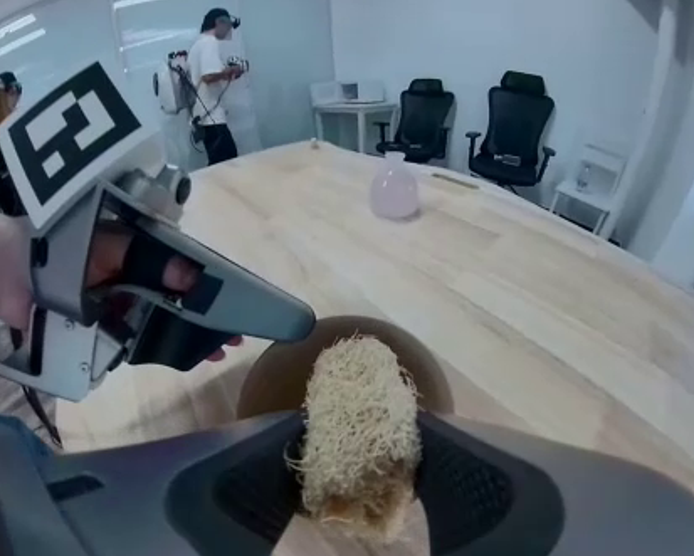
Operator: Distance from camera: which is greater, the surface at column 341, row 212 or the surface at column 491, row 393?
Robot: the surface at column 341, row 212
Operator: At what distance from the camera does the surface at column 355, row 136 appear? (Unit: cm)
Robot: about 283.9 centimetres
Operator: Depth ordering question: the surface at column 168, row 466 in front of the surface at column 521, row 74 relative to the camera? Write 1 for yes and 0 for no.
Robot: 1
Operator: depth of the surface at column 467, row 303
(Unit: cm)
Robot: about 23.4 centimetres
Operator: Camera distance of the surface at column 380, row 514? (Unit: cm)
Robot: about 7.4 centimetres
